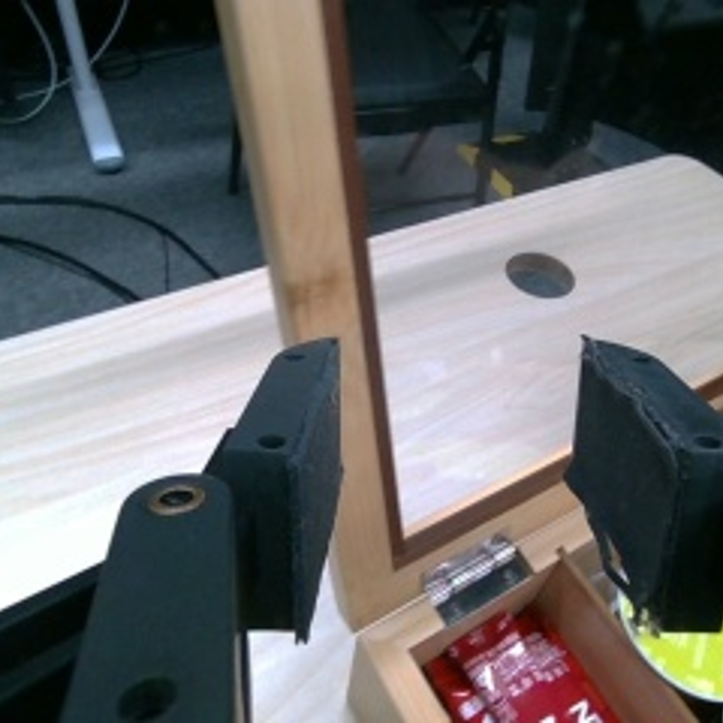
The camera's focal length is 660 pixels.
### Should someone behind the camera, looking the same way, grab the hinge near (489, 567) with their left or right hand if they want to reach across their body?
Left

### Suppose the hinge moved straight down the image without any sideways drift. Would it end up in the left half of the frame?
No

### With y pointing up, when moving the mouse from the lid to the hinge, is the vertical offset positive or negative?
Negative

